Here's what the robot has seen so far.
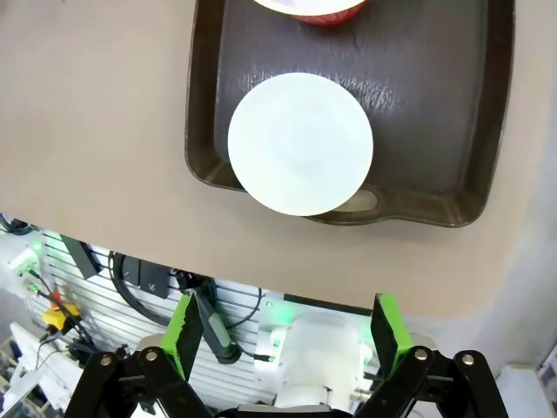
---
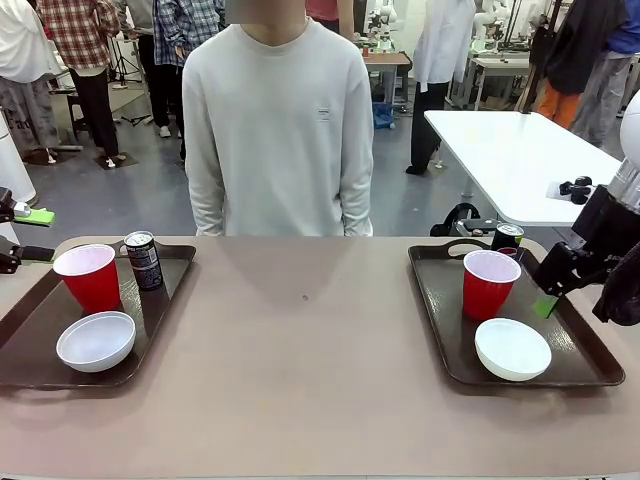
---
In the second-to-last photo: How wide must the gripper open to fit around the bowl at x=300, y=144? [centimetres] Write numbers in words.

eleven centimetres

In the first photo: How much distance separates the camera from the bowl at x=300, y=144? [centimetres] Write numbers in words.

twenty-four centimetres

